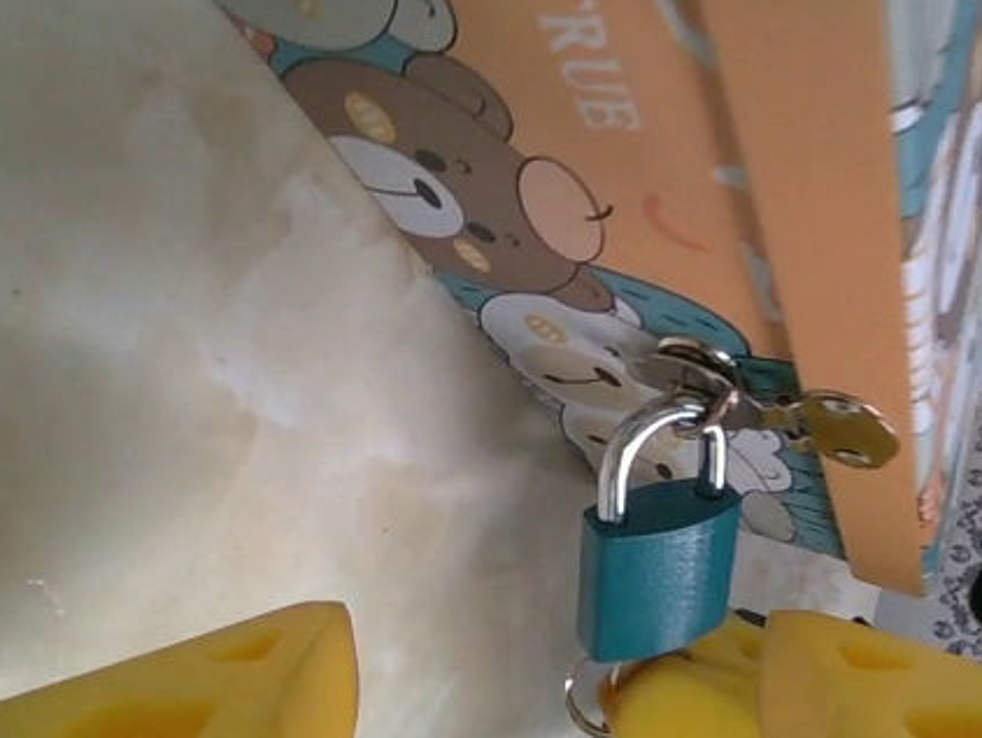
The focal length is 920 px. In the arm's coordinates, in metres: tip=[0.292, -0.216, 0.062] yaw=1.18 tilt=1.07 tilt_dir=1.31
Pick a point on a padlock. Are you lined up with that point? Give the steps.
Padlock: at (655, 569)
Where the gripper would land if lowered vertically: (227, 527)
Offset right in the image ~ 0.038 m
Offset up in the image ~ -0.014 m
Image right, in the arm's axes = (cos(yaw), sin(yaw)) = (cos(1.18), sin(1.18)) = (0.381, 0.925)
Image up, in the arm's axes = (-sin(yaw), cos(yaw)) = (-0.925, 0.381)
Move = offset right * image right + offset up * image up = 0.038 * (0.381, 0.925) + (-0.014) * (-0.925, 0.381) = (0.027, 0.030) m
Target = tip + move = (0.292, -0.216) + (0.027, 0.030) = (0.319, -0.186) m
Length of the move = sqrt(0.027**2 + 0.030**2) = 0.040 m
Lined up (within 0.02 m)? 0.040 >= 0.02, so no
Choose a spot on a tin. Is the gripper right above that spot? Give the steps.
Tin: at (589, 33)
Where the gripper would land if lowered vertically: (227, 527)
Offset right in the image ~ 0.005 m
Offset up in the image ~ 0.061 m
Image right, in the arm's axes = (cos(yaw), sin(yaw)) = (cos(1.18), sin(1.18)) = (0.381, 0.925)
Image up, in the arm's axes = (-sin(yaw), cos(yaw)) = (-0.925, 0.381)
Move = offset right * image right + offset up * image up = 0.005 * (0.381, 0.925) + 0.061 * (-0.925, 0.381) = (-0.055, 0.028) m
Target = tip + move = (0.292, -0.216) + (-0.055, 0.028) = (0.237, -0.188) m
Length of the move = sqrt((-0.055)**2 + 0.028**2) = 0.062 m
Lined up (within 0.02 m)? 0.062 >= 0.02, so no
